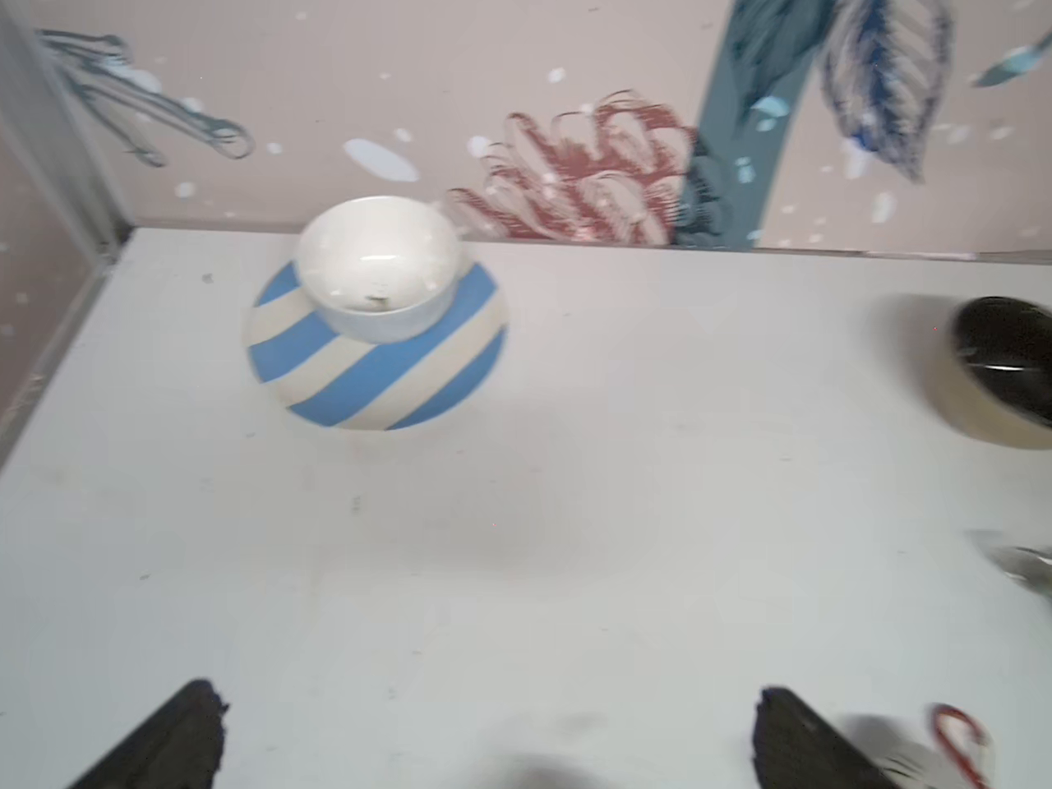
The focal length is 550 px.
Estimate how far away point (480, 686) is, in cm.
30.8
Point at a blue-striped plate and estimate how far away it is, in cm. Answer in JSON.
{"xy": [352, 383], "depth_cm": 41.1}
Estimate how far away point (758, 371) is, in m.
0.44
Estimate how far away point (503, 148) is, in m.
0.49
